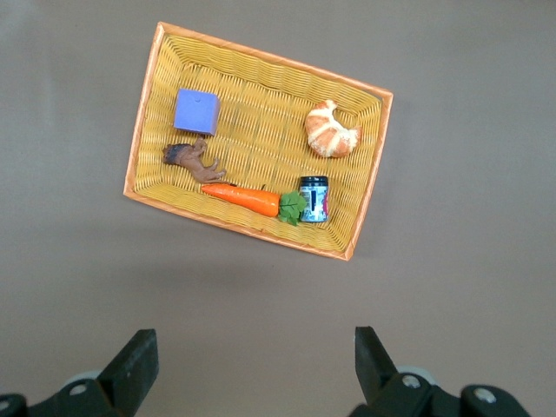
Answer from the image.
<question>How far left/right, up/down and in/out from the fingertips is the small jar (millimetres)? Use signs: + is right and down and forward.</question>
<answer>(+72, -48, +412)</answer>
